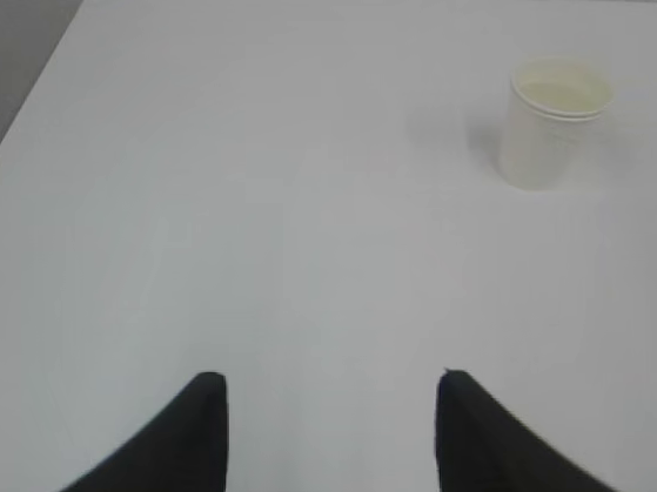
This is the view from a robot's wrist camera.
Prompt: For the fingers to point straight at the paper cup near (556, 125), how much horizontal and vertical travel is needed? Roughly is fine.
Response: Right by 16 cm; up by 2 cm.

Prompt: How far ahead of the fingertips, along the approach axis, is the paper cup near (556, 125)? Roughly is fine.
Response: Approx. 32 cm.

